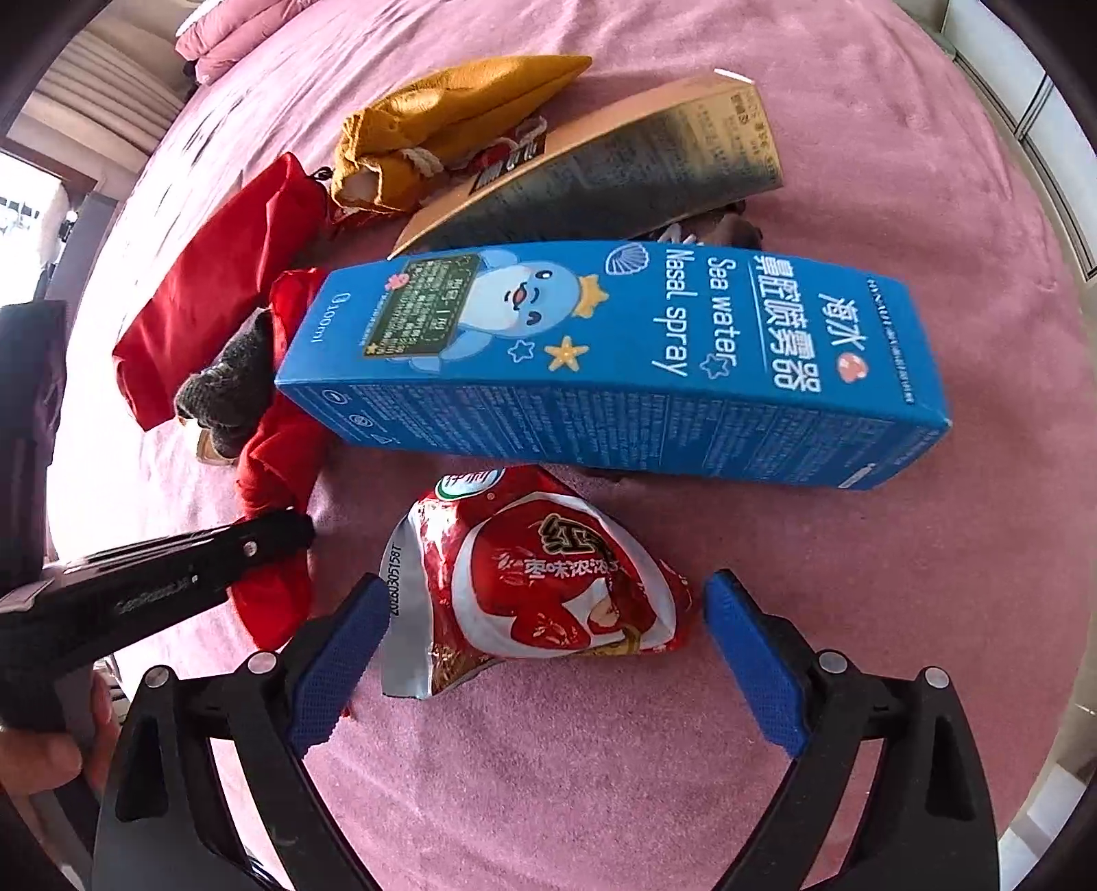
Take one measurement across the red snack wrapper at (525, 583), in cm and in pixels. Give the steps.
True size: about 5.3 cm
Opposite edges: (503, 469), (540, 658)
Size in the image = sqrt((540 - 503)^2 + (658 - 469)^2) = 193 px
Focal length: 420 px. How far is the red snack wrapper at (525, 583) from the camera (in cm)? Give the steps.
Depth = focal length * true size / size in the image = 420 * 5.3 / 193 = 11.5 cm
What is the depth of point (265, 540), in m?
0.12
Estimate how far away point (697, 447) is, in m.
0.10
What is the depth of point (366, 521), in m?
0.16
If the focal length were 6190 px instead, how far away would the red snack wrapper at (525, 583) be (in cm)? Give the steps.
Depth = focal length * true size / size in the image = 6190 * 5.3 / 193 = 170.0 cm
